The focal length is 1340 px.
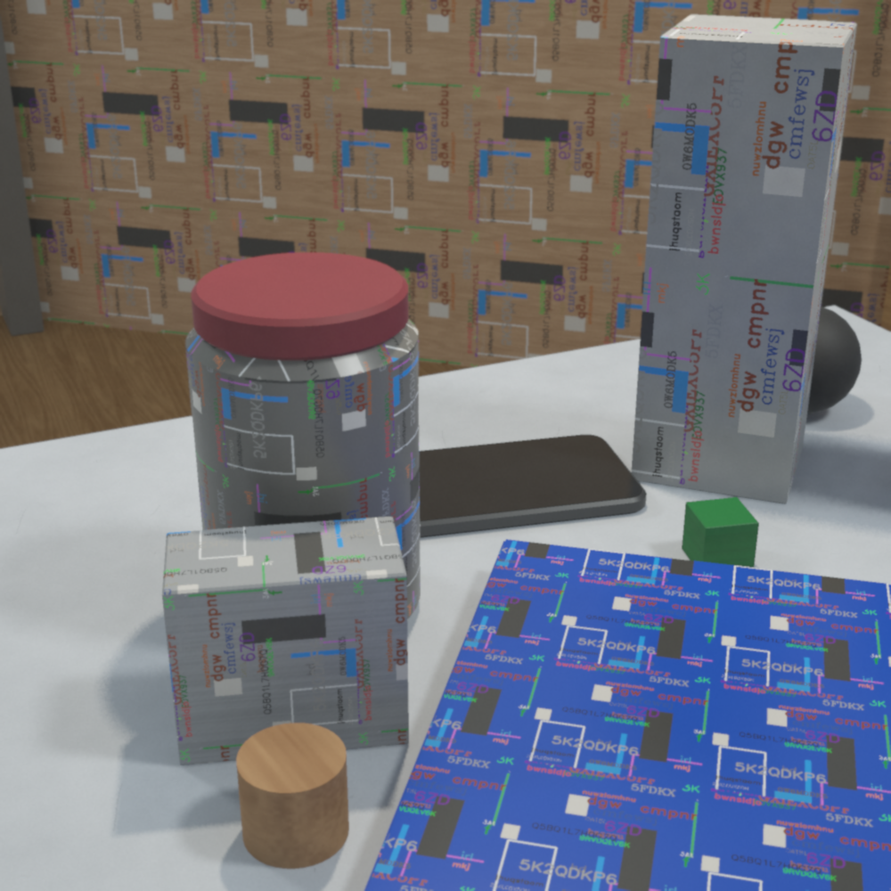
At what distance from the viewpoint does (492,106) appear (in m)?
2.948

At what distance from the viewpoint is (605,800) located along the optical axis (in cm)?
40.6

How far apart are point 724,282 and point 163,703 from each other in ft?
0.961

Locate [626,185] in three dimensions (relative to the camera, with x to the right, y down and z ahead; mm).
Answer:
(397, -569, 2937)

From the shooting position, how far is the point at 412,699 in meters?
0.480

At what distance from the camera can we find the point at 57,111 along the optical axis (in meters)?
3.255

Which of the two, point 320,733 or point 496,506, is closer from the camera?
point 320,733

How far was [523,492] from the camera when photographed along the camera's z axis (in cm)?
60.7

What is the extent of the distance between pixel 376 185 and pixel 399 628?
2750 mm

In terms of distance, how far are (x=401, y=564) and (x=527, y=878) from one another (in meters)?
0.107

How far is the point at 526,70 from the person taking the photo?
9.497 feet

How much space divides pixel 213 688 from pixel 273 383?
102 millimetres

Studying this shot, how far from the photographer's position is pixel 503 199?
9.938ft

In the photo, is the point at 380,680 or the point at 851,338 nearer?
the point at 380,680

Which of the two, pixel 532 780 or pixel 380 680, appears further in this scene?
pixel 380 680

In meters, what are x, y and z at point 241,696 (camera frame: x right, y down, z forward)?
(-0.067, 0.082, 0.438)

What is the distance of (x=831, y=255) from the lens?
2.875 meters
